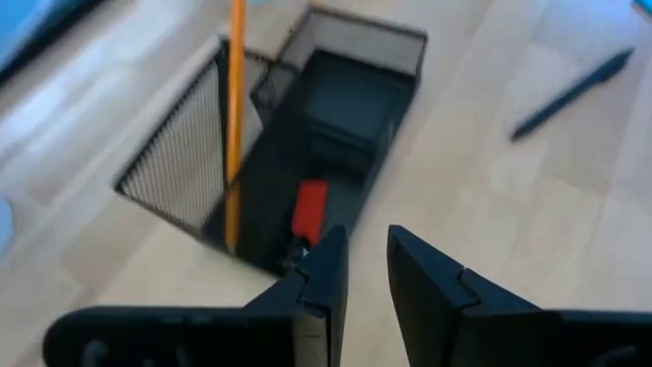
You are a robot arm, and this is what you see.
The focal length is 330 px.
To line the gripper up with the black pen in its own frame, it must move six centimetres up.
The left/right gap between the gripper fingers and the black pen measures twenty-three centimetres to the right.
For the fingertips to be even with the black pen, the arm must advance twenty centimetres.
